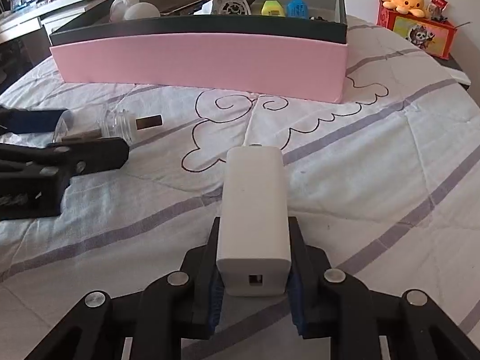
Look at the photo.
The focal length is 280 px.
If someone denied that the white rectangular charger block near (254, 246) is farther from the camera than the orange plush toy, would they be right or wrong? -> right
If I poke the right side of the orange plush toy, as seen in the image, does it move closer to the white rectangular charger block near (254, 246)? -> yes
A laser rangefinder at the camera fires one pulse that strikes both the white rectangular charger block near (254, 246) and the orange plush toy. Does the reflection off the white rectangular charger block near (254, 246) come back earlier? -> yes
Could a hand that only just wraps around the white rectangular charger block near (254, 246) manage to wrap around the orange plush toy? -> no
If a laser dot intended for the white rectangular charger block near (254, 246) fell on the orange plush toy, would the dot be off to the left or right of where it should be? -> right
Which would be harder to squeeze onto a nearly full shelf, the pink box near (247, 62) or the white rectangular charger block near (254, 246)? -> the pink box
